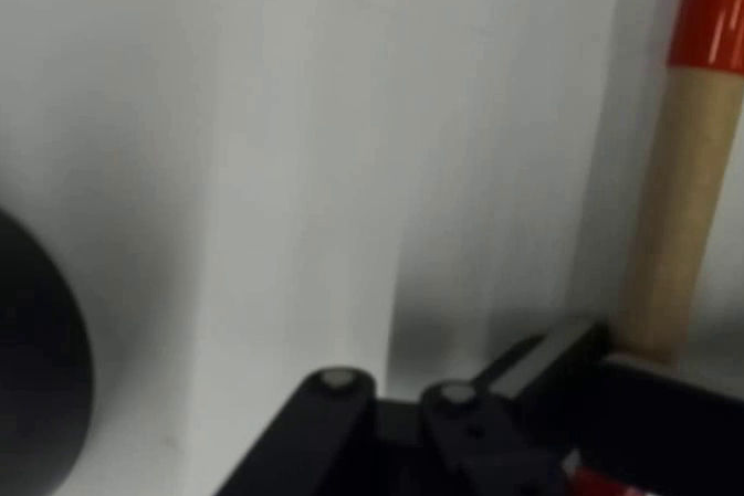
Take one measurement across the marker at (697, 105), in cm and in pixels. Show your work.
True size ~ 1.3 cm
Endpoints: (662, 97), (740, 116)
Apparent size = sqrt((740 - 662)**2 + (116 - 97)**2) = 80 px
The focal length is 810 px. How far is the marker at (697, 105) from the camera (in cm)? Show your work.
Depth = focal length * true size / apparent size = 810 * 1.3 / 80 = 13.2 cm
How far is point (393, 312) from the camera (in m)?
0.165
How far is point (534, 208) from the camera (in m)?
0.159
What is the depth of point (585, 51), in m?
0.153
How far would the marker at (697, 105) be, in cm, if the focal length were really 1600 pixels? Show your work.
Depth = focal length * true size / apparent size = 1600 * 1.3 / 80 = 26.0 cm
